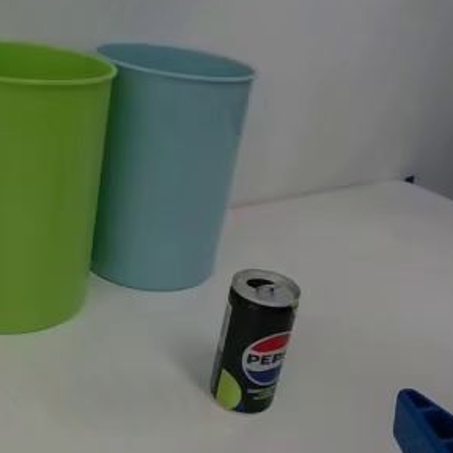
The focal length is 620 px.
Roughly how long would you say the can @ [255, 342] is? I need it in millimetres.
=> 109mm
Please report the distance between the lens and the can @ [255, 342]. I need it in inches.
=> 16.8in
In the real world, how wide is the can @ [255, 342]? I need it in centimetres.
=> 4.8cm
